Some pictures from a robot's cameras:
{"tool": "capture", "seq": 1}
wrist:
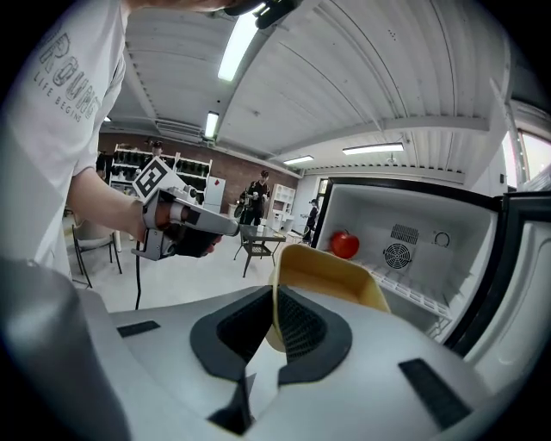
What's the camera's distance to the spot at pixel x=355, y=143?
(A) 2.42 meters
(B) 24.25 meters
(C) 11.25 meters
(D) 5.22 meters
A
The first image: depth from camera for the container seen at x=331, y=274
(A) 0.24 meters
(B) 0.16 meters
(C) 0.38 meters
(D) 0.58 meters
B
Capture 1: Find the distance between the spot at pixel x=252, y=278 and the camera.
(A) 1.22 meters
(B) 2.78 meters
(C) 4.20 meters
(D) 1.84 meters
D
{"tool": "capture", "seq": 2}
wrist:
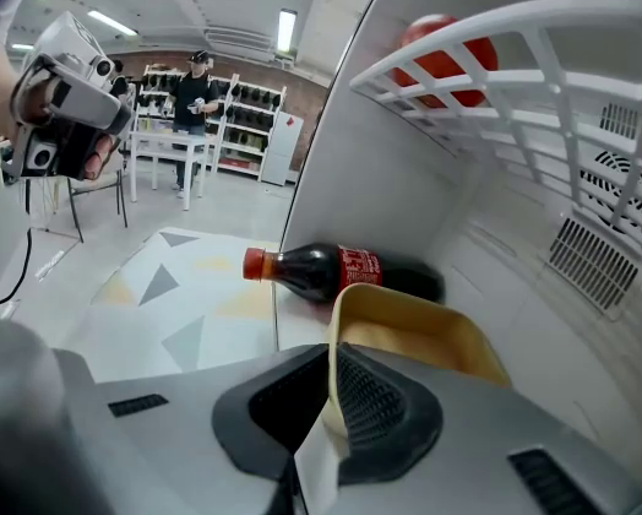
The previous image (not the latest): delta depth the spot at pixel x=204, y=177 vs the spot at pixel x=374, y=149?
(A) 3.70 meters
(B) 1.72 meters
B
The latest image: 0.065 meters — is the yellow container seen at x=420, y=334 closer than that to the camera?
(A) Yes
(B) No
B
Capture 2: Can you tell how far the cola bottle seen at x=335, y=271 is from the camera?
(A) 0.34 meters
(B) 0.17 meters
B
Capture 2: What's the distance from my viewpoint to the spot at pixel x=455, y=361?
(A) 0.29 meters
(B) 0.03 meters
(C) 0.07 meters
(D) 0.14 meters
D
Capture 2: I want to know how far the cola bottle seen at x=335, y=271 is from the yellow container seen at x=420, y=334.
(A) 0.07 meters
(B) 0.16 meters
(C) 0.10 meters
C
